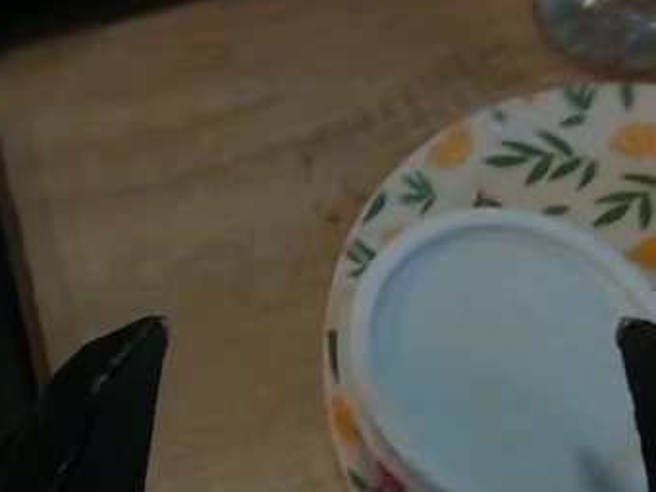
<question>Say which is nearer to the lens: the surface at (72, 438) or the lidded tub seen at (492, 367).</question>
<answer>surface at (72, 438)</answer>
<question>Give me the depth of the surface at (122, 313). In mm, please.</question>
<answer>201</answer>
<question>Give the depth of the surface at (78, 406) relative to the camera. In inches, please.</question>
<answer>3.1</answer>
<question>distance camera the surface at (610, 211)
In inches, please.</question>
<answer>8.2</answer>
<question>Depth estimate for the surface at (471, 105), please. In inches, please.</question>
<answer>9.3</answer>
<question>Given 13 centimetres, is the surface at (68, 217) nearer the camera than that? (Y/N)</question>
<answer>N</answer>
